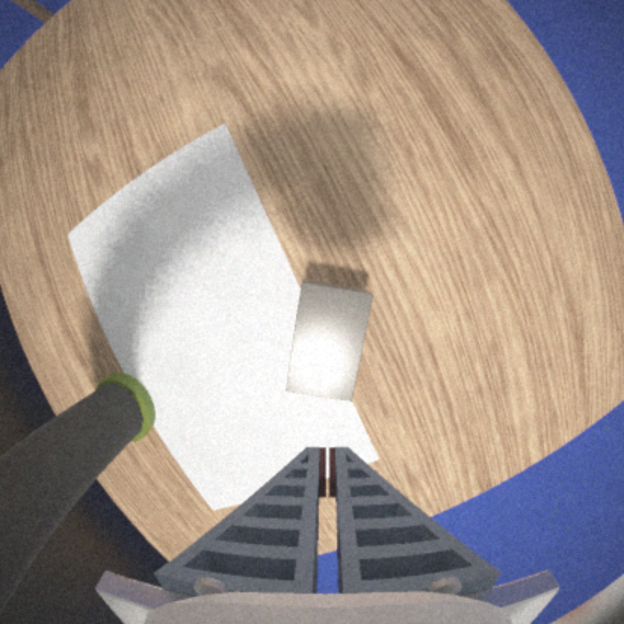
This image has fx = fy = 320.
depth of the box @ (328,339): 11 inches
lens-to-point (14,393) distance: 14 inches
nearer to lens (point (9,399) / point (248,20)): Point (248,20)
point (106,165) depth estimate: 12 inches
